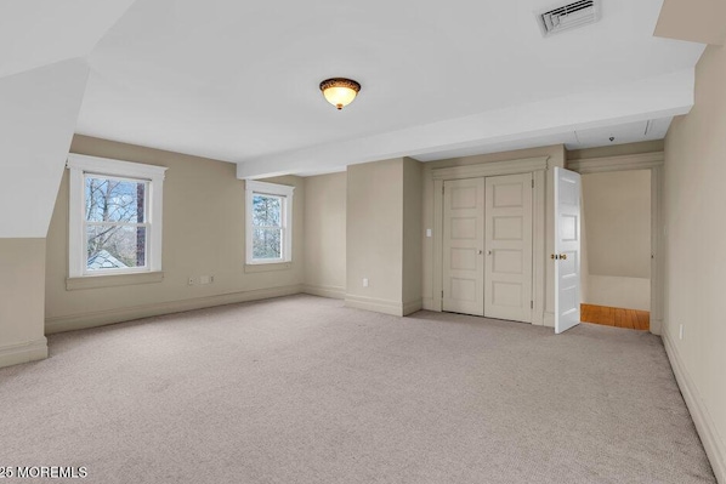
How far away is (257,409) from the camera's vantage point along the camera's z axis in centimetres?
252

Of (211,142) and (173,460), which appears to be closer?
(173,460)

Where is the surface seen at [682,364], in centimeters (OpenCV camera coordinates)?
(242, 93, 294)

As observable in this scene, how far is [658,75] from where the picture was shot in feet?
9.51

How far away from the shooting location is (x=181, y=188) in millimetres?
5492

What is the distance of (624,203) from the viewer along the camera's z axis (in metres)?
6.58

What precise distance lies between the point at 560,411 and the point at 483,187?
3.38m

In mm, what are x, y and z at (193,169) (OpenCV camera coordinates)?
(-2543, -1094, 5646)

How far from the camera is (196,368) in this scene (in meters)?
3.25

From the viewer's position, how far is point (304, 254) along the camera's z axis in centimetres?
746

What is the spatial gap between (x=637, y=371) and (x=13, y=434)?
446 centimetres

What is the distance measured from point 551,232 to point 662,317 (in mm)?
1489

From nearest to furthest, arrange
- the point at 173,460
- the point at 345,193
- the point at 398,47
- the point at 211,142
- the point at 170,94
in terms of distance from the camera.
the point at 173,460 → the point at 398,47 → the point at 170,94 → the point at 211,142 → the point at 345,193

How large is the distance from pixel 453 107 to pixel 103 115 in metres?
3.46

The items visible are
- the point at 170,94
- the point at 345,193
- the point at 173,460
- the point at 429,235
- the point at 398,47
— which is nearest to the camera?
the point at 173,460

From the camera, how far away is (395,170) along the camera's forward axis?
543 centimetres

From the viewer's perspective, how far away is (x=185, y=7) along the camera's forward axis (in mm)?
1962

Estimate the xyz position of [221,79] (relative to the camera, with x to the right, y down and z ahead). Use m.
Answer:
(-1.10, -1.26, 2.91)

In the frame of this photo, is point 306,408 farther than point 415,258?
No

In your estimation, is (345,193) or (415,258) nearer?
(415,258)

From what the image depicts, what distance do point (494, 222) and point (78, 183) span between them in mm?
5288

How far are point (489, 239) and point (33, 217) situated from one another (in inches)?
199

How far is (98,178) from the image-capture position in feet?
15.6
